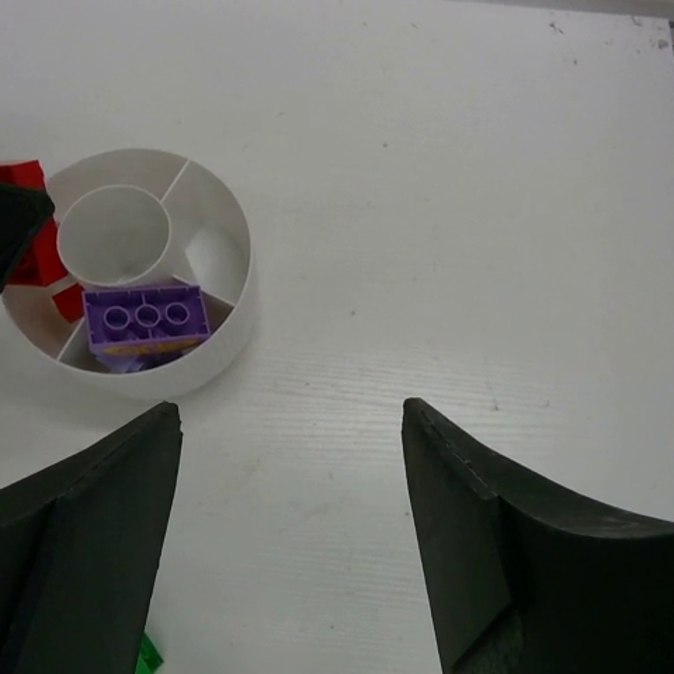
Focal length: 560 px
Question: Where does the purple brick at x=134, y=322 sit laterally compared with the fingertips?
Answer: The lateral move that lines the hand up with the purple brick at x=134, y=322 is 8.8 cm left.

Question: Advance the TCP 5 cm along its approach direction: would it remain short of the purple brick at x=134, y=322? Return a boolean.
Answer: True

